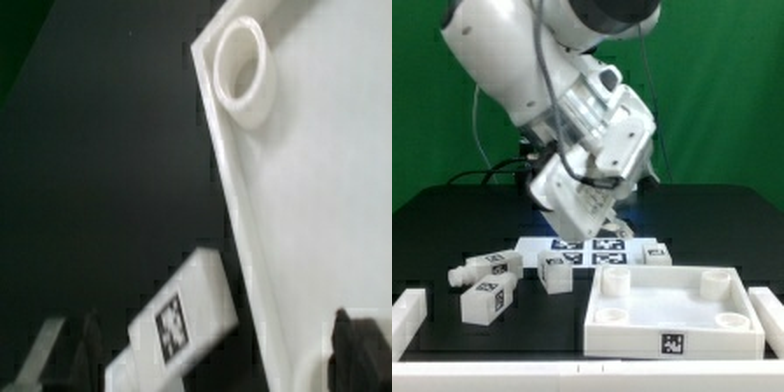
What's the depth to the surface at 175,237? Give it in mm. Tell me briefly.
212 millimetres, roughly.
What's the depth to the tagged leg located at 175,333? Give it in mm. Tell me briefly.
171 millimetres, roughly.
What's the depth to the surface at 114,149? Give it in mm. Tell me briefly.
255 millimetres, roughly.
What's the depth to the round corner socket located at 242,71? Give it in mm. Tell me briefly.
189 millimetres, roughly.
What's the depth to the surface at 273,309? Give it in mm. Tell me briefly.
164 millimetres, roughly.
What's the depth to the surface at 254,127? Give it in mm. Tell me briefly.
181 millimetres, roughly.
Estimate depth: the surface at 373,314. Give it in mm. Tell me briefly.
I'd say 144 millimetres.
